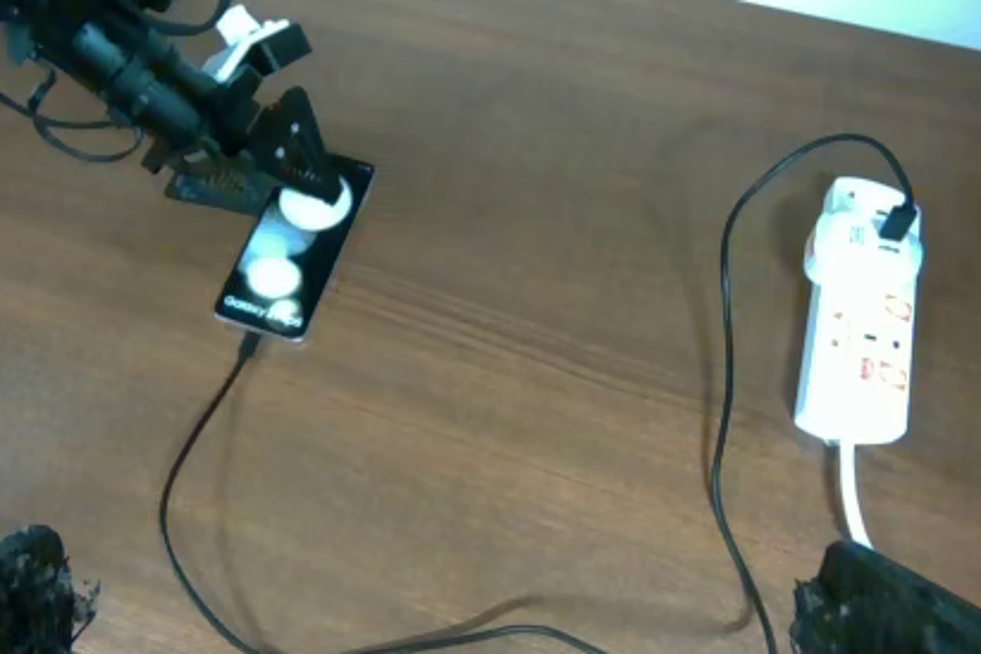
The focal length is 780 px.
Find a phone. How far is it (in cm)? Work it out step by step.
Pixel: (287, 263)
Edge pixels: (257, 224), (335, 260)
Span in the image = √((335 − 257)² + (260 − 224)²) = 86 px
Physical span ≈ 7.0 cm
Depth = focal length × physical span / span in the image = 780 × 7.0 / 86 = 63.5 cm
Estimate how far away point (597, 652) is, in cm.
45.8
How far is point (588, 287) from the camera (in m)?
0.580
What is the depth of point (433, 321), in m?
0.569
